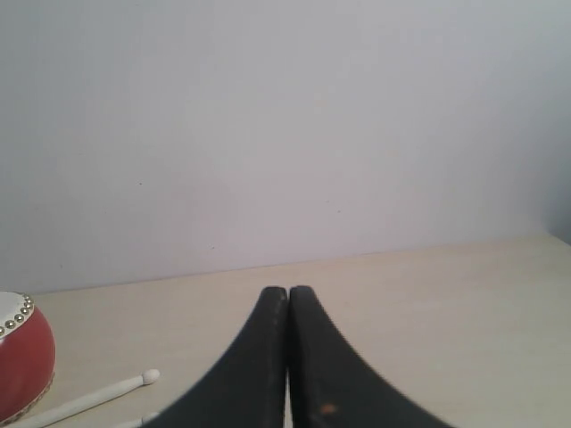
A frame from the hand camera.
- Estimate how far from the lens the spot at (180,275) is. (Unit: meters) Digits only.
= 0.691
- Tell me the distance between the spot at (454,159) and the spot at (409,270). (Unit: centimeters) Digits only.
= 17.1
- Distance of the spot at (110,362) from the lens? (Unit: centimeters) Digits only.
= 50.6
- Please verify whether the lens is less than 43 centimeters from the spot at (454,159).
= No.
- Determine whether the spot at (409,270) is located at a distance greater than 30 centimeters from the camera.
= Yes.
